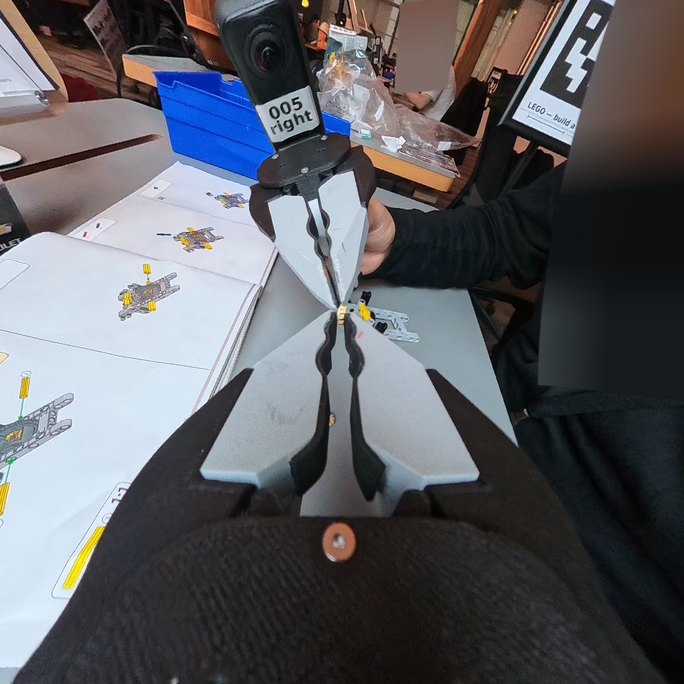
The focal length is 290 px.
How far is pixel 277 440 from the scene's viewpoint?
7.2cm

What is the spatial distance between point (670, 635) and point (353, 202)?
1.201ft

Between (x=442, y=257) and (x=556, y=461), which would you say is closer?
(x=556, y=461)

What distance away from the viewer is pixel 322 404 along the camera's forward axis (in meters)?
0.083

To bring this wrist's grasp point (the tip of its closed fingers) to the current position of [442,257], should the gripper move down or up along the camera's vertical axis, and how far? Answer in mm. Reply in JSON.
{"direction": "up", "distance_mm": 95}

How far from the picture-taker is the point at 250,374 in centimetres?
9.3

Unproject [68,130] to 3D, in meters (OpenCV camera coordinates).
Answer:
(-0.425, -0.329, 0.446)

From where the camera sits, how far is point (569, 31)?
0.605 metres

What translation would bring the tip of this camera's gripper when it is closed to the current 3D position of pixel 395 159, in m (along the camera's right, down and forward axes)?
(0.119, -0.391, 0.485)

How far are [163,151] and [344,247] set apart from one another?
1.717 ft

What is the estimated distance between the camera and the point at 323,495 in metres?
0.185

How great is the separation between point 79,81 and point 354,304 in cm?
286.3

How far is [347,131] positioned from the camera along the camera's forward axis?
60.1cm

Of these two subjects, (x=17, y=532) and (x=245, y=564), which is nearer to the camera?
(x=245, y=564)

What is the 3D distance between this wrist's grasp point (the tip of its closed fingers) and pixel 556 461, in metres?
0.266

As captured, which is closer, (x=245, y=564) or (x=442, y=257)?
(x=245, y=564)

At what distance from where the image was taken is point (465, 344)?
1.118 ft

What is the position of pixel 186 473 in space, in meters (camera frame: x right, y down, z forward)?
(-0.035, 0.030, 0.064)

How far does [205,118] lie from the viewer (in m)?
0.450

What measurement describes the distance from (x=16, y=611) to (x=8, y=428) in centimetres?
9.3

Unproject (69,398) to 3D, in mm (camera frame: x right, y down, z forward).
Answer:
(-172, 36, 181)

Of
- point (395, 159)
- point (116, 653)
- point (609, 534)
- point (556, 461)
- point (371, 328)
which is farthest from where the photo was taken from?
point (395, 159)

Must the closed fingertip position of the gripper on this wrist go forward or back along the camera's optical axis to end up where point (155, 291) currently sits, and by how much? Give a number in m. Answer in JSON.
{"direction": "forward", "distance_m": 0.104}

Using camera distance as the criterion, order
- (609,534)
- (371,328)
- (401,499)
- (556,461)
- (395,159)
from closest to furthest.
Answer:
(401,499)
(371,328)
(609,534)
(556,461)
(395,159)

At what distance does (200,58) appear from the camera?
0.677 metres

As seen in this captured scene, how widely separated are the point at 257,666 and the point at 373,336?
9.0 centimetres

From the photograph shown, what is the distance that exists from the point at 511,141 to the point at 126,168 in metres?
1.136
